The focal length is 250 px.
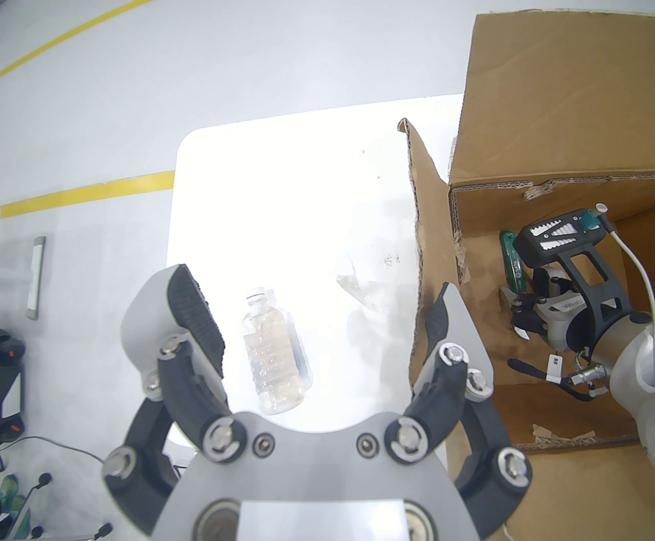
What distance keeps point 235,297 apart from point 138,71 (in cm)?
182.1

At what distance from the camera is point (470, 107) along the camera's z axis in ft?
0.597

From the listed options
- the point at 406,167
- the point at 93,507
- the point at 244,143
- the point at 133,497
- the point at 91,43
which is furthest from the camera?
the point at 91,43

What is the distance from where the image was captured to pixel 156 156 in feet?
4.121

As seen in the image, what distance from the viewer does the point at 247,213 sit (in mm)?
437

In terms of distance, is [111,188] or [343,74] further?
[111,188]

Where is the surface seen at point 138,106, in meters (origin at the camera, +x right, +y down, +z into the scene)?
(-1.041, -0.955, 1.320)

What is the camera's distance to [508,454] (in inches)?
2.65

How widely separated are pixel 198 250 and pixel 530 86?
483 millimetres

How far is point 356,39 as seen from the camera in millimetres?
1118

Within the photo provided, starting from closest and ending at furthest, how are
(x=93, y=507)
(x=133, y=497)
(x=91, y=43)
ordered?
(x=133, y=497), (x=93, y=507), (x=91, y=43)

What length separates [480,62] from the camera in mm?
159

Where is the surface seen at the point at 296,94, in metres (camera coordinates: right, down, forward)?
(-0.110, -0.857, 1.144)

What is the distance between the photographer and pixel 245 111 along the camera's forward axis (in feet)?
3.885

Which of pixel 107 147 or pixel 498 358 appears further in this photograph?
pixel 107 147

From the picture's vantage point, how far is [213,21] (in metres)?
1.292

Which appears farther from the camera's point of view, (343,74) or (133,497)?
(343,74)

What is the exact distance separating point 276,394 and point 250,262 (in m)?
0.215

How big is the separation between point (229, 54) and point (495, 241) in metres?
1.617

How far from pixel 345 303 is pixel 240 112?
1.243m

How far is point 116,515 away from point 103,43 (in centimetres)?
281.4

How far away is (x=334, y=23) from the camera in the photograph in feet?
3.773

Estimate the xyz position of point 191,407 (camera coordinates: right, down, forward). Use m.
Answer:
(-0.039, 0.040, 0.071)
